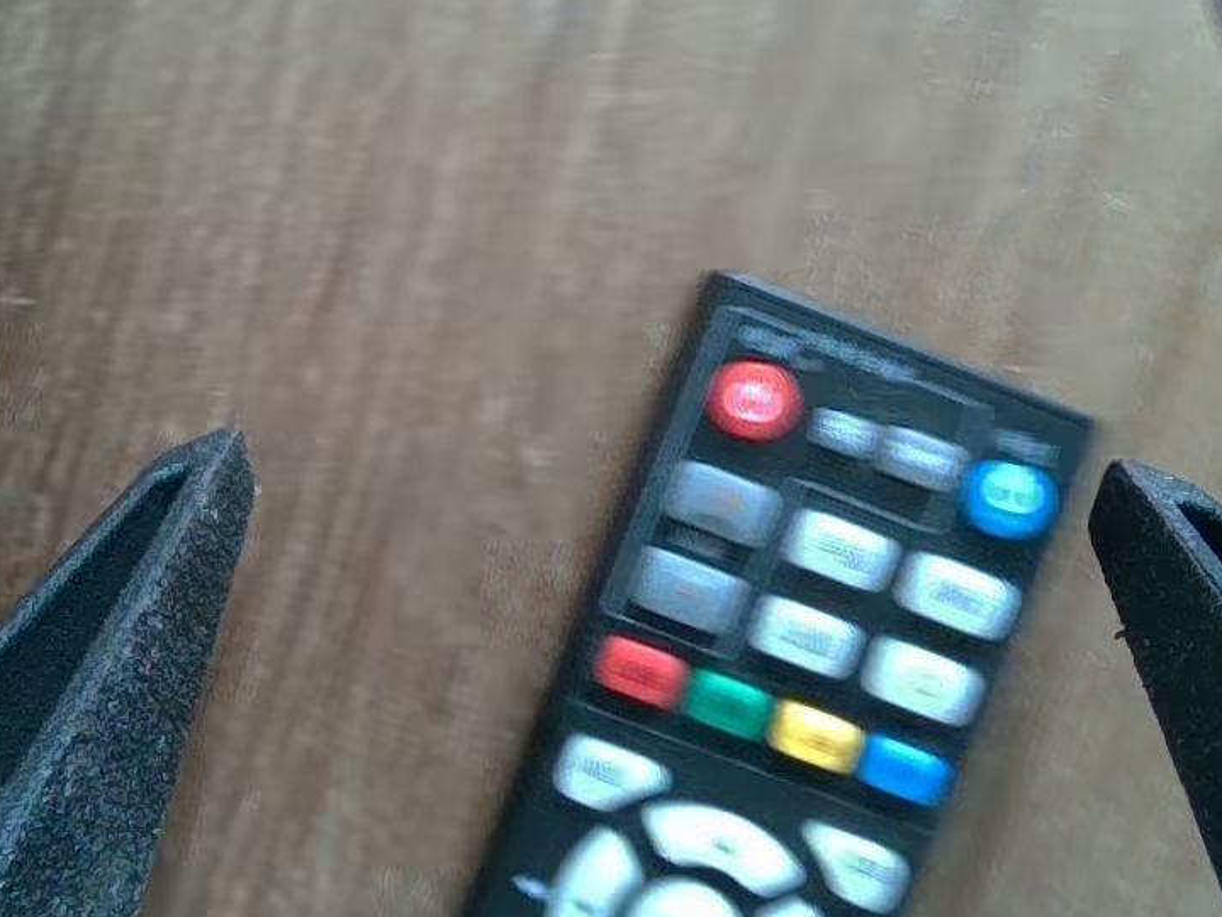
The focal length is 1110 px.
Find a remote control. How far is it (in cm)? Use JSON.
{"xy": [854, 476], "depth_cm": 13.6}
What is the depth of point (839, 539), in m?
0.136
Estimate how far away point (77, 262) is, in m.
0.143
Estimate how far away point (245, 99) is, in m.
0.143
